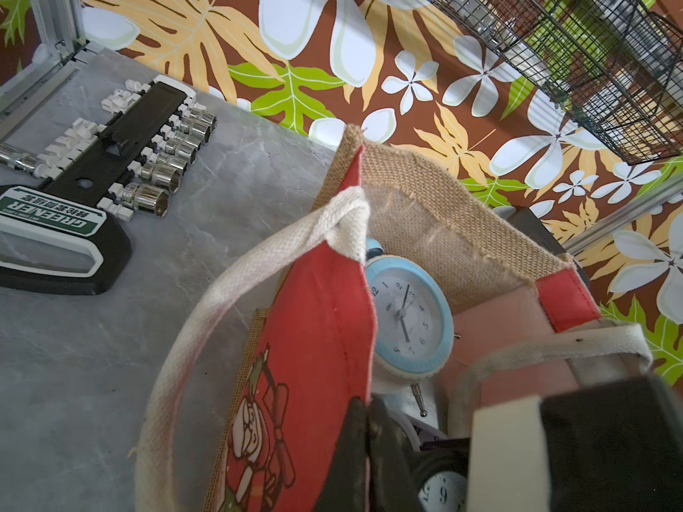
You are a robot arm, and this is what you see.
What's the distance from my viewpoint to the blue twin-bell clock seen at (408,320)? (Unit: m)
0.193m

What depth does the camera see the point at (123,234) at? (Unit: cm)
30.6cm

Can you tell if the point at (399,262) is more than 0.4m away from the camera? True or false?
False

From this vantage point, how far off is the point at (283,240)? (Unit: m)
0.112m

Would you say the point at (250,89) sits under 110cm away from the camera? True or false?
True

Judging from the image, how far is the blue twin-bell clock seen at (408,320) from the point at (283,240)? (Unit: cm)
11.6cm

